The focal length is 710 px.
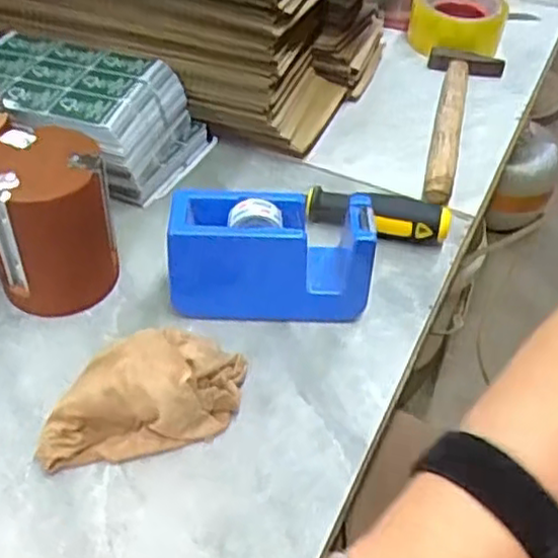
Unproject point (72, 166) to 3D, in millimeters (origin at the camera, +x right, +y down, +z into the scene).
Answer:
(-125, -68, 430)

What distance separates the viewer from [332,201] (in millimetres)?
556

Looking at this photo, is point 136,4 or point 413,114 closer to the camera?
point 136,4

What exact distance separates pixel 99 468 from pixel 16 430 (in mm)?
56

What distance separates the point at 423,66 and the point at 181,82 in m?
0.285

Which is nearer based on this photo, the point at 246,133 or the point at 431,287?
the point at 431,287

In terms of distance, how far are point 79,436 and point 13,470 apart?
39 millimetres

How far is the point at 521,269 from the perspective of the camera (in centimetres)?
156.0

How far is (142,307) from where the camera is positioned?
490 mm

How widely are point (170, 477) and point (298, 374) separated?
10.5 centimetres

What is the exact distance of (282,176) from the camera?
60.4 cm

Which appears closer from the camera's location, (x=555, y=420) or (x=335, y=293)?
(x=555, y=420)

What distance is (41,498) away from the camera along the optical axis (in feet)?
1.277

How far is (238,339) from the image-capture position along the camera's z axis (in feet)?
1.549

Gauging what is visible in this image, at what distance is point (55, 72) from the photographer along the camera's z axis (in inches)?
21.37

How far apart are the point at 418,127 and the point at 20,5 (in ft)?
1.179

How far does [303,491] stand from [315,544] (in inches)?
1.16

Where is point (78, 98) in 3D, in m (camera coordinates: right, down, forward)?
(-0.148, -0.133, 0.525)

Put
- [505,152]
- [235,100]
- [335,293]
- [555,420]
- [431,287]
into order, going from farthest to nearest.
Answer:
[505,152] → [235,100] → [431,287] → [335,293] → [555,420]

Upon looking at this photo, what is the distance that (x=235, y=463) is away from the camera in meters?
0.410

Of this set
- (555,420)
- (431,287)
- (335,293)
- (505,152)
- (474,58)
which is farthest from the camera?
(474,58)

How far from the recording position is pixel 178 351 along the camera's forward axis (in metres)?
0.405

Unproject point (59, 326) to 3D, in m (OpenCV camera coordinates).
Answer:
(-0.145, 0.031, 0.472)
